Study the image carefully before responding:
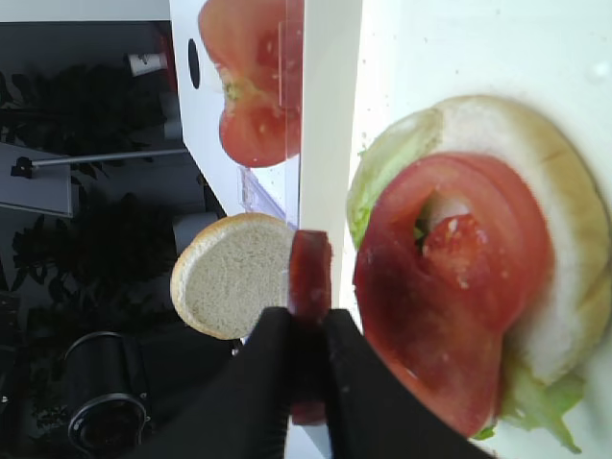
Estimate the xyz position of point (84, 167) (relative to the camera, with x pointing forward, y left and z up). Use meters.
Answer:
(3.402, 1.601, 0.448)

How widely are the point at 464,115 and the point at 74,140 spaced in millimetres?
3474

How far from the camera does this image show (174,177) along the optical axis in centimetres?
362.6

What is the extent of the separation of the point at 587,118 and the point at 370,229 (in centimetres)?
7.1

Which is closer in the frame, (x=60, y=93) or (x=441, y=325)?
(x=441, y=325)

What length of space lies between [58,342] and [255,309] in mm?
3795

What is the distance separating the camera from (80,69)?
3077 mm

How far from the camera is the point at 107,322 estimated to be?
3632 millimetres

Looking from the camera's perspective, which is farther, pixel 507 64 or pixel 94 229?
pixel 94 229

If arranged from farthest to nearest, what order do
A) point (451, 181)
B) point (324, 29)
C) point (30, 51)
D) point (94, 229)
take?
point (94, 229), point (30, 51), point (324, 29), point (451, 181)

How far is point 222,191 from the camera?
1.785ft

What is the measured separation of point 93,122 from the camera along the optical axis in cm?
317.9

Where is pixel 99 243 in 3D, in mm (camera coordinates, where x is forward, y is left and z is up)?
(3512, 1532, -102)

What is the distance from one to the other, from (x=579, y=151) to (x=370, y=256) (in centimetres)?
7.1

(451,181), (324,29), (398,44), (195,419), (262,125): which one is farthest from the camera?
(262,125)

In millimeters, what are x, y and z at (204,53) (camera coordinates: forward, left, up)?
(512, 112, 194)

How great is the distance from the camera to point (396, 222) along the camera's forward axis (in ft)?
0.494

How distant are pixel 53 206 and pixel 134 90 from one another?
2027 millimetres

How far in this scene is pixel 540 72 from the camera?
0.127 m

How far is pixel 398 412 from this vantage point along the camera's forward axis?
0.074 metres

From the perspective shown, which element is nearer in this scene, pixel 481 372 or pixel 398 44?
pixel 481 372

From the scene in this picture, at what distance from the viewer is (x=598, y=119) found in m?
0.114

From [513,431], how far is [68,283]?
380.8 centimetres
